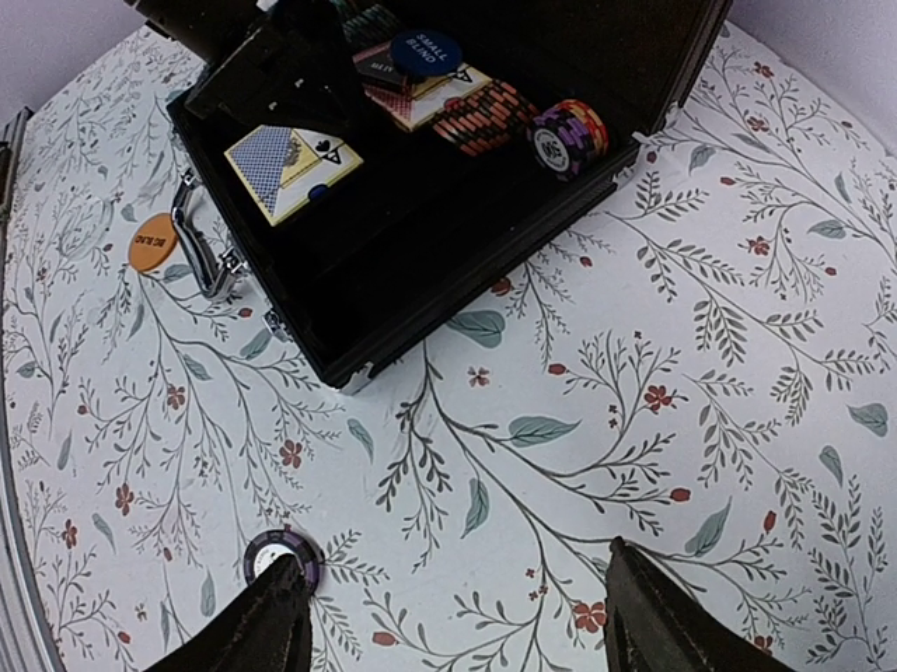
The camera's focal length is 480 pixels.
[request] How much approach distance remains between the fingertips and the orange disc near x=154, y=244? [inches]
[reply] 9.2in.
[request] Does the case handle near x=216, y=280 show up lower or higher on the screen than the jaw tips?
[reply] Higher.
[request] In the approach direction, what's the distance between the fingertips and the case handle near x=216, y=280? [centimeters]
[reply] 18.2cm.
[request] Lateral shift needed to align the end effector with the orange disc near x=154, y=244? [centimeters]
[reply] 21.3cm to the left.
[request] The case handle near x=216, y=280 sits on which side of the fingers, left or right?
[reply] Left.
